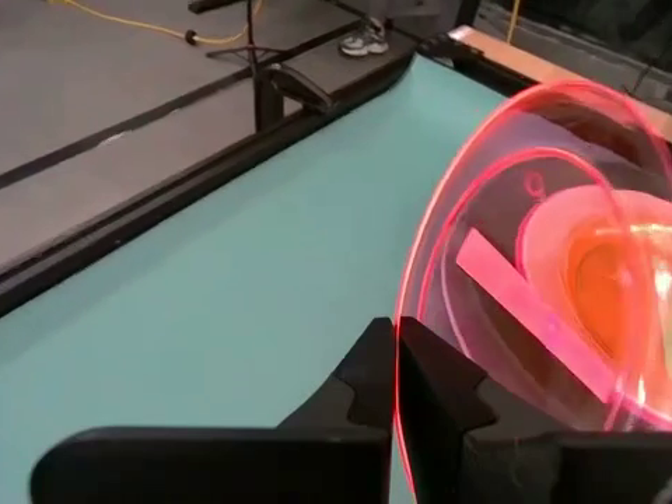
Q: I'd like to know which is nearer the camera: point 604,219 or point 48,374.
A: point 604,219
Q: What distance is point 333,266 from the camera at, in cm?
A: 30.7
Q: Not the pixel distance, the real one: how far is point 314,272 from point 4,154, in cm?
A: 176.4
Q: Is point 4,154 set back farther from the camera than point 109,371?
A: Yes.
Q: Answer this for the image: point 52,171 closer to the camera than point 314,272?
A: No.
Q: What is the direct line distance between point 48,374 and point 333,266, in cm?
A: 17.4
